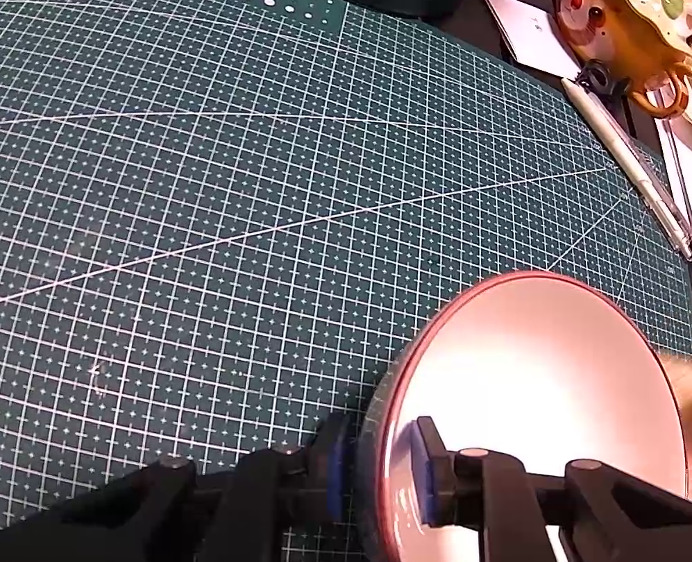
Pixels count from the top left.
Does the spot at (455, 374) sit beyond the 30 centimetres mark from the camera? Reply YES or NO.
NO.
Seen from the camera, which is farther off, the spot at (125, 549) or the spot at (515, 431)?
The spot at (515, 431).
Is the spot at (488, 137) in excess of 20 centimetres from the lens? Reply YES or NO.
YES.
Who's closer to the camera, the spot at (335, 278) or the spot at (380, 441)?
The spot at (380, 441).
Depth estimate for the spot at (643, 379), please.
Around 16.1 centimetres.
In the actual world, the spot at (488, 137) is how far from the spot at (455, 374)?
Around 14.5 centimetres.
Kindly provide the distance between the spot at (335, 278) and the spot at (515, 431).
Around 8.4 centimetres.
